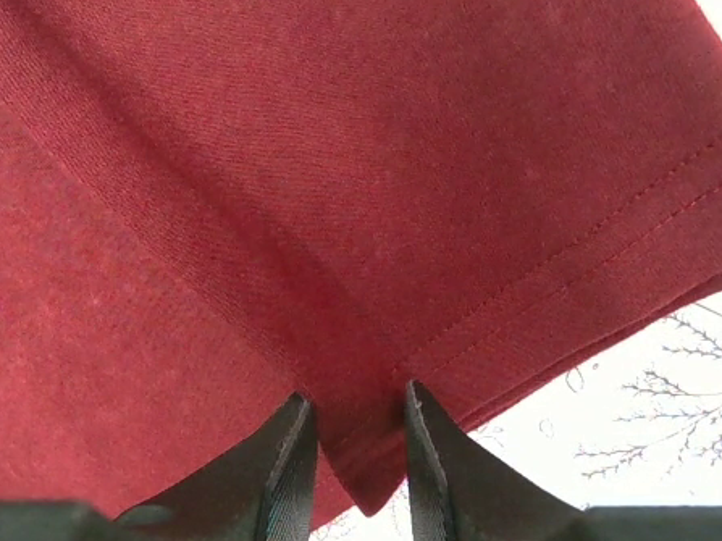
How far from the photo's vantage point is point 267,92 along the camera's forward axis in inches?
5.40

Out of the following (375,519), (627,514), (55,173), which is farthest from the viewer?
(375,519)

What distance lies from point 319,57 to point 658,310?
9.0 cm

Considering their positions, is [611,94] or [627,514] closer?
[627,514]

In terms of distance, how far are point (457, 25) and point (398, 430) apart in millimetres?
95

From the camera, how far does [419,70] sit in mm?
129

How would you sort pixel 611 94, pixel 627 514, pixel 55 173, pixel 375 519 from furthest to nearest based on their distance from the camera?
pixel 375 519 → pixel 55 173 → pixel 611 94 → pixel 627 514

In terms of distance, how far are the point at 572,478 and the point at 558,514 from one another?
98 mm

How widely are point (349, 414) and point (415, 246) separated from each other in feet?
0.154

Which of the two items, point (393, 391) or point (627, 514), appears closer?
point (627, 514)

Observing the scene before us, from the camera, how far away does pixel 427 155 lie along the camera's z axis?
5.35 inches

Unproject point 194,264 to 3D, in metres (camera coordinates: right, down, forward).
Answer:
(-0.040, -0.001, 0.153)

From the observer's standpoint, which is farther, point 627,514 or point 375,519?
point 375,519

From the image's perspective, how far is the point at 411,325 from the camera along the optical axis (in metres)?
0.151

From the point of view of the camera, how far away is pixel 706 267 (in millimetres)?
130

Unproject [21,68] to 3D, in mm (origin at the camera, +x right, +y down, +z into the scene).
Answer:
(-76, -45, 145)

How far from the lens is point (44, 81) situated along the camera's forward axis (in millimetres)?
145

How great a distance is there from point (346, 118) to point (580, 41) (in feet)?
0.158

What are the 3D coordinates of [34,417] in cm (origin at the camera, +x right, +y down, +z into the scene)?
(-9.6, 4.3, 18.4)

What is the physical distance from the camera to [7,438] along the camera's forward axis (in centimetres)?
18.9

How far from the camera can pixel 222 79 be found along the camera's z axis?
138 millimetres

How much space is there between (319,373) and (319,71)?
70 mm

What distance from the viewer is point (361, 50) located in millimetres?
130
